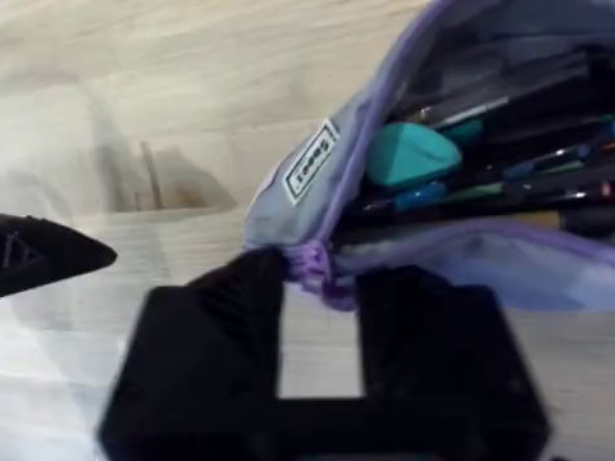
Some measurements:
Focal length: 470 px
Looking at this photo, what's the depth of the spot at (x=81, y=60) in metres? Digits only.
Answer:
0.312
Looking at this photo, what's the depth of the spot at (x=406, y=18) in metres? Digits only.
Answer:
0.232
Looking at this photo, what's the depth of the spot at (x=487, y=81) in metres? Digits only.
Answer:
0.215
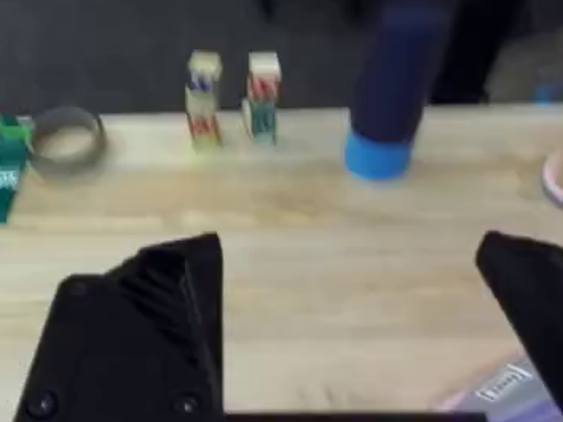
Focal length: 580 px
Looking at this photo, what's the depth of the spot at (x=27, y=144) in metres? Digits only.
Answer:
0.645
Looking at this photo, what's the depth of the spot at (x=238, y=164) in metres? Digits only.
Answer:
0.682
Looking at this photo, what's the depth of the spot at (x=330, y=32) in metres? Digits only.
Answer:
2.393
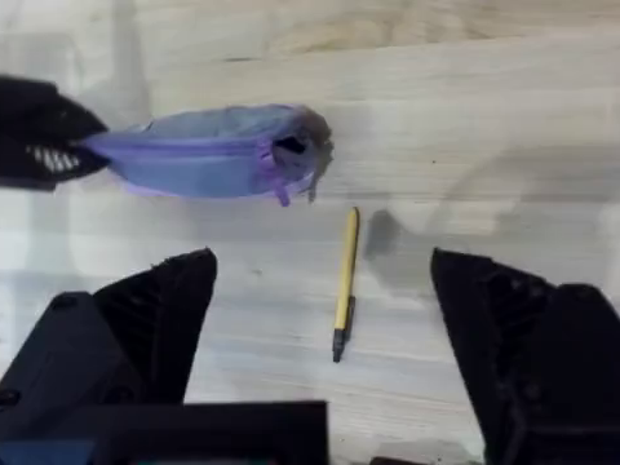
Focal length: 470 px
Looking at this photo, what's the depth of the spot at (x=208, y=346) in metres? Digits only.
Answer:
0.499
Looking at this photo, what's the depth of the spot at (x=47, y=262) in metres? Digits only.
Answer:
0.554
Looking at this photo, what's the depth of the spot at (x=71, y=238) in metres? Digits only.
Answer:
0.540
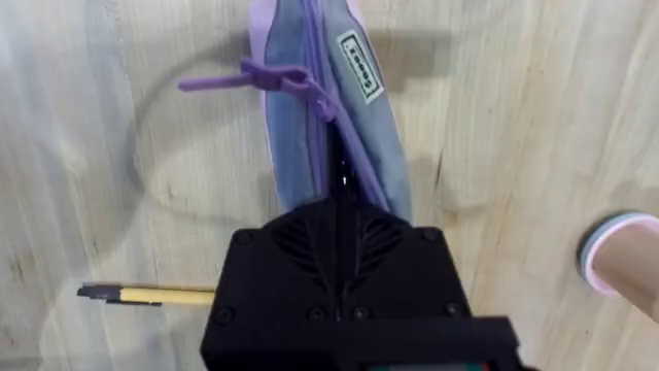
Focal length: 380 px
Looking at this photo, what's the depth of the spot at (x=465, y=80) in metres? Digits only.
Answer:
0.280
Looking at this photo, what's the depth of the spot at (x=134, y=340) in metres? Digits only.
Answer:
0.337
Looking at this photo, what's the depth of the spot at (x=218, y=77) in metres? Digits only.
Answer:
0.261
